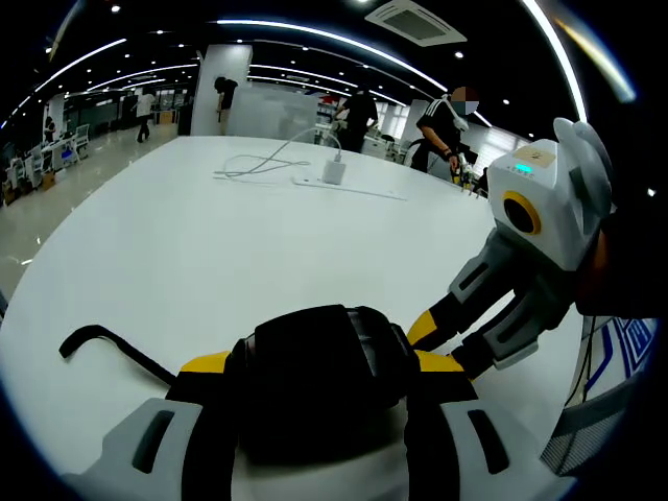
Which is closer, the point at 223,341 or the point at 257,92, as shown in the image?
the point at 223,341

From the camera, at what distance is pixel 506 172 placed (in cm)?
7.7

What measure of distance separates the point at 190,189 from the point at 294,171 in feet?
0.843

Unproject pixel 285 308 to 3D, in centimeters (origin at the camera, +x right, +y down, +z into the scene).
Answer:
(-3.6, 4.7, 18.2)

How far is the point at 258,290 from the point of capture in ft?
0.621

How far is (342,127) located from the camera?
2594 millimetres

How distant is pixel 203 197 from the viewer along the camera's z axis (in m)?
0.303

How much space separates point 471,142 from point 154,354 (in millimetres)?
6752

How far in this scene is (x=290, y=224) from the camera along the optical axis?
29.5cm

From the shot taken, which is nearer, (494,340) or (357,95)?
(494,340)

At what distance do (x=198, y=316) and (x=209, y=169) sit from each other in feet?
1.269

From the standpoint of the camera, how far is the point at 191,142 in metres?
0.627

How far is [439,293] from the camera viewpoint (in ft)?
0.822

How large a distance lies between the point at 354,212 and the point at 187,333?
0.322 m

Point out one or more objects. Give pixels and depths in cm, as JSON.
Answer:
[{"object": "black tape measure", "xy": [323, 381], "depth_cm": 6.4}]

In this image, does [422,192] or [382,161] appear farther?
[382,161]

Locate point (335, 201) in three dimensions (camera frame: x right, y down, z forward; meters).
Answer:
(0.014, -0.095, 0.402)

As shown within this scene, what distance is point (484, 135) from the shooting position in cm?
412.6
